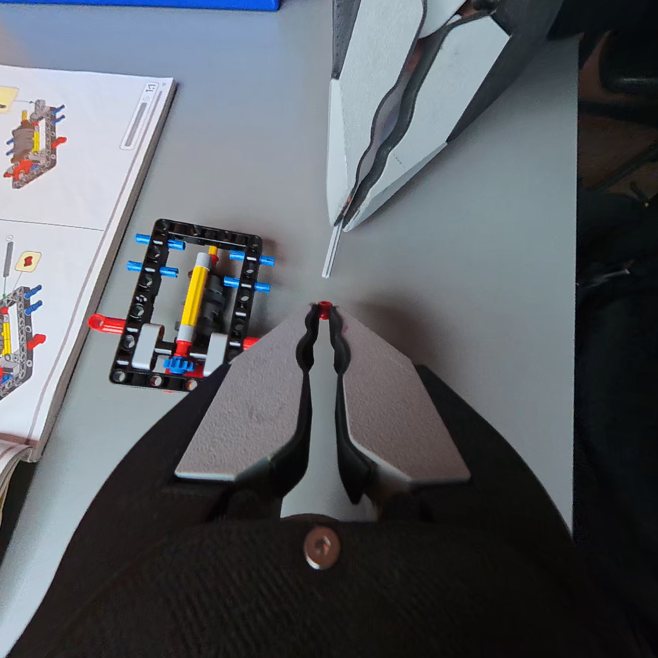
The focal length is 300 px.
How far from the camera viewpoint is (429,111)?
0.14m

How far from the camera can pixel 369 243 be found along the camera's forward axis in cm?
19.0

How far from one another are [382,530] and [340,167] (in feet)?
0.50

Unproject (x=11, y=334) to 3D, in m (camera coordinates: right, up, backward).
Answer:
(-0.187, -0.003, -0.176)

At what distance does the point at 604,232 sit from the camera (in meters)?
0.27

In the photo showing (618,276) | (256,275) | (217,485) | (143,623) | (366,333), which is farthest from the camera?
(618,276)

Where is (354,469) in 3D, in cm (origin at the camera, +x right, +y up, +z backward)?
(0.6, -3.3, -7.1)

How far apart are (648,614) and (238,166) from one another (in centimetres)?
41.2

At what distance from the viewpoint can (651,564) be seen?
7.29 inches

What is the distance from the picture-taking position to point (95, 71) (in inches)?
9.52

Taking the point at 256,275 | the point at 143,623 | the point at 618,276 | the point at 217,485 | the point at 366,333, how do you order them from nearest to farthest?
1. the point at 143,623
2. the point at 217,485
3. the point at 366,333
4. the point at 256,275
5. the point at 618,276

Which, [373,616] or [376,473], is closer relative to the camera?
[373,616]

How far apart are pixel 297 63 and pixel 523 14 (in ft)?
0.55

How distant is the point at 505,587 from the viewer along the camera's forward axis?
45 millimetres

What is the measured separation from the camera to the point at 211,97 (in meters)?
0.23

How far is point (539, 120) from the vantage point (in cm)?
21.1

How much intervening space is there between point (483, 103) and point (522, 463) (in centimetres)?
15.2

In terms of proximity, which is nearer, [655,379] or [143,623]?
[143,623]

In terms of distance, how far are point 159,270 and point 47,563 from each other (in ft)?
0.51

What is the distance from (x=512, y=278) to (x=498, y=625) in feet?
0.58

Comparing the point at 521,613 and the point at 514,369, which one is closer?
the point at 521,613

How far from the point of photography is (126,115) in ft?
0.73

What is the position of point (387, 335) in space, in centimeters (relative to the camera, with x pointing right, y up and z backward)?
(3.3, -0.4, -17.3)
